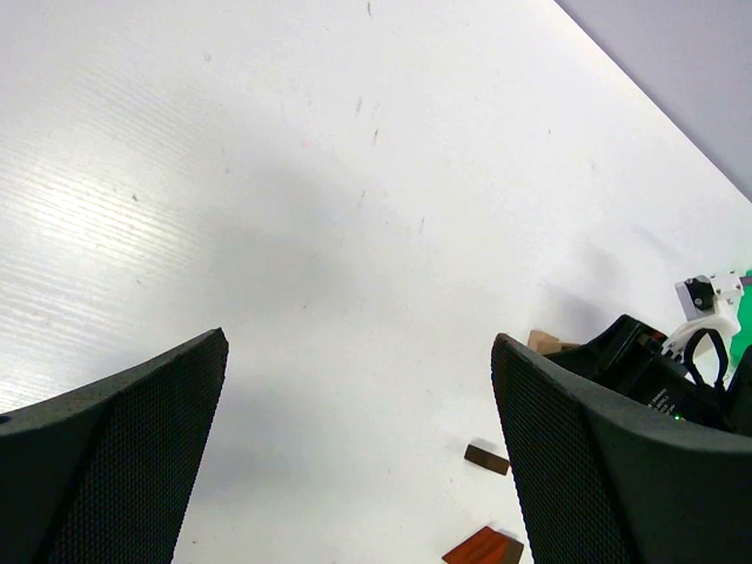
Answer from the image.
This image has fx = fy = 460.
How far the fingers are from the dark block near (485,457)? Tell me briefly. My estimate: 35.2 cm.
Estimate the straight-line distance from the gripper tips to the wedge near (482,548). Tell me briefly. It measures 38.0 cm.
